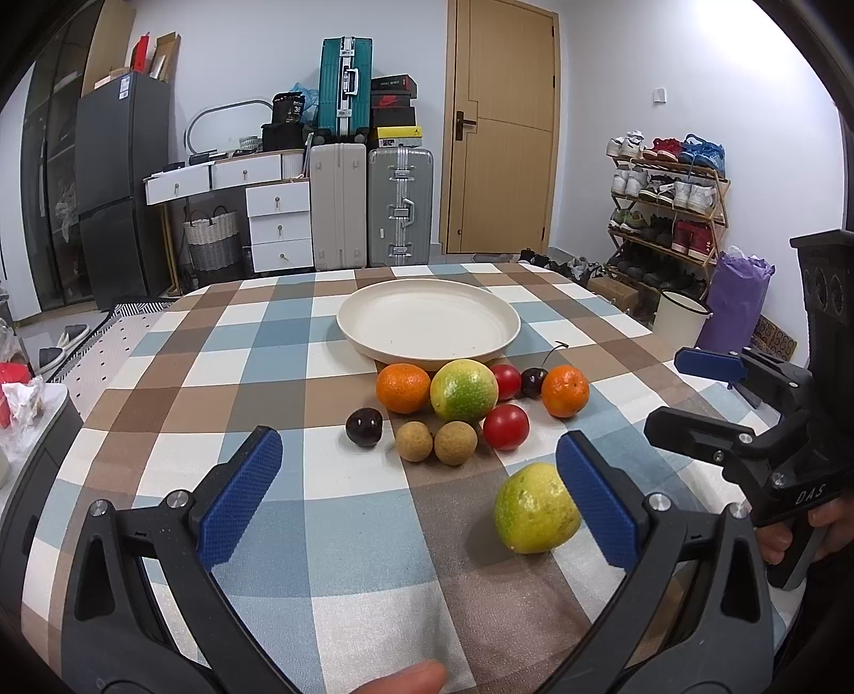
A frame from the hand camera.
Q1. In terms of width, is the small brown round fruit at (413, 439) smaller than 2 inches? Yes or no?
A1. yes

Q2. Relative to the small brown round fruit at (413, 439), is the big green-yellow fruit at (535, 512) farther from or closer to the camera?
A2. closer

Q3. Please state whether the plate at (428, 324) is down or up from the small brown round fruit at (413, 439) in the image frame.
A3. up

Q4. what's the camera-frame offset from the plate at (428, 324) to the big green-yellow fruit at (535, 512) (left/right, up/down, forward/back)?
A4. 1.9 inches to the right, then 4.3 inches down, then 11.5 inches back

